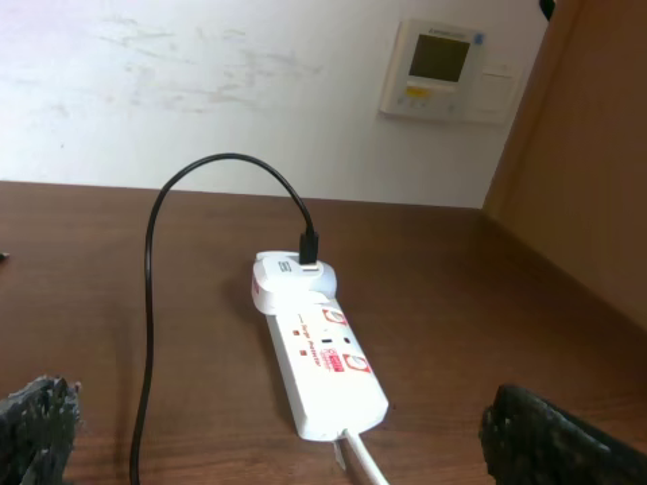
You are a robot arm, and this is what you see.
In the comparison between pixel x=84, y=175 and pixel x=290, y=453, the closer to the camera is pixel x=290, y=453.
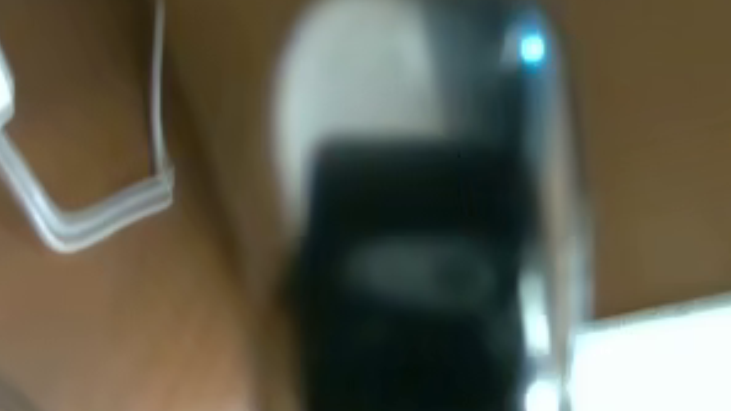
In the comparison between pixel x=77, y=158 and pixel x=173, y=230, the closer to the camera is pixel x=77, y=158.
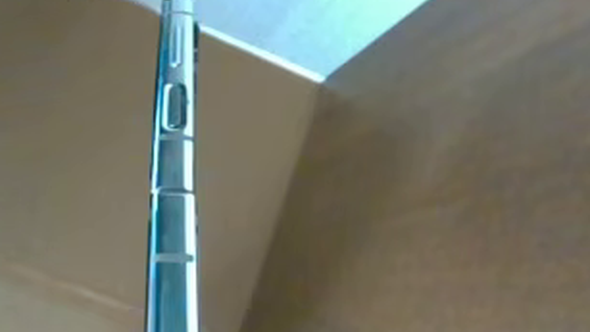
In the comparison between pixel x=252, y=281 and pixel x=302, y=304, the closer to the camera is pixel x=302, y=304.
